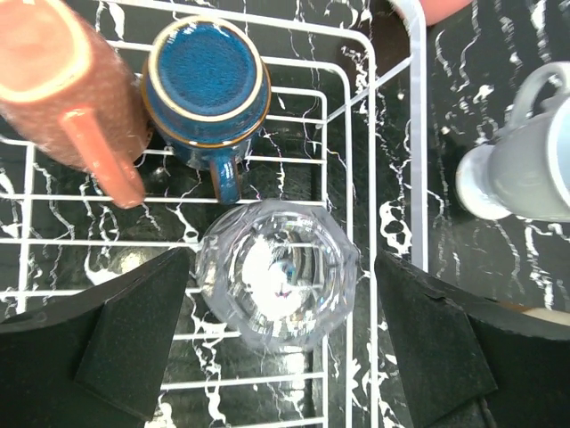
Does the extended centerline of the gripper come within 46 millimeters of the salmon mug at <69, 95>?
No.
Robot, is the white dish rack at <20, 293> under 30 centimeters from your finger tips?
Yes.
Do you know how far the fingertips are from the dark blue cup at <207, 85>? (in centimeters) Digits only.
8.6
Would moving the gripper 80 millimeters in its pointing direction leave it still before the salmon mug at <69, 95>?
No.
